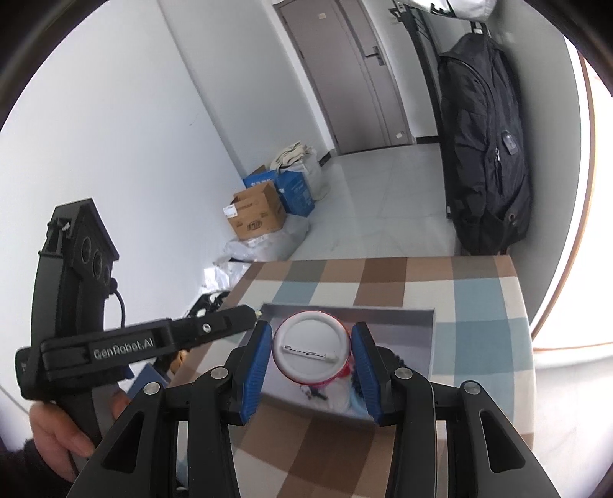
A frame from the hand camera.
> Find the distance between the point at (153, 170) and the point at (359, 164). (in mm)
about 1678 mm
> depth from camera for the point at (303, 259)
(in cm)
about 116.0 cm
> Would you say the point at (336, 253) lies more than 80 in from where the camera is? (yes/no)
no
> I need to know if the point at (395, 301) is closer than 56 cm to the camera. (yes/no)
yes
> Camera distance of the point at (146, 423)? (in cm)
about 4.6 cm
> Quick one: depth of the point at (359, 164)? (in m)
about 1.961 m
